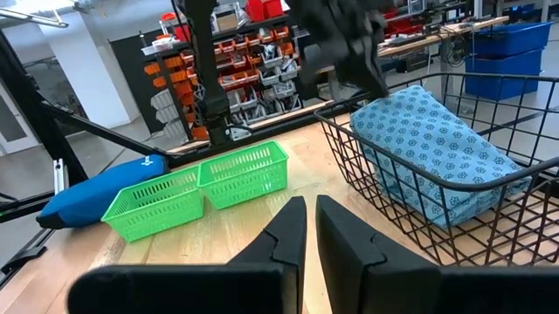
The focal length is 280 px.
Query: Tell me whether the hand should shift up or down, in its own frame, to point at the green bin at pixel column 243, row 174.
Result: down
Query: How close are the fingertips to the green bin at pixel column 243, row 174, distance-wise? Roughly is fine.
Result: 34 centimeters
